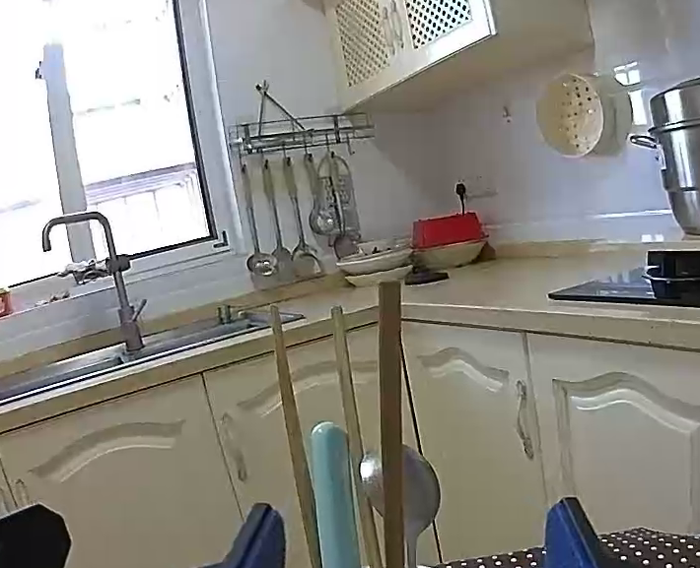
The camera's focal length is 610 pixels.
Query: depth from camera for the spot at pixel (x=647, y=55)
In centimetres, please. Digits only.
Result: 123
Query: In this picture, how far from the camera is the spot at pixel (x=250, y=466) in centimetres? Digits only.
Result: 122
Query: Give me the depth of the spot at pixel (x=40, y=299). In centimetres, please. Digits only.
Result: 154
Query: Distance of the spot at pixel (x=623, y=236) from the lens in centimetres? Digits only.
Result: 139
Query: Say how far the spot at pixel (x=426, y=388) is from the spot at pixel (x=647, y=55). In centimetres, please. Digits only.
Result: 93
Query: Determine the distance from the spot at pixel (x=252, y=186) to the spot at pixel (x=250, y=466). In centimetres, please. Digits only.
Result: 93
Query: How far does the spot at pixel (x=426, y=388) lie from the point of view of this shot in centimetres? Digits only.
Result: 130
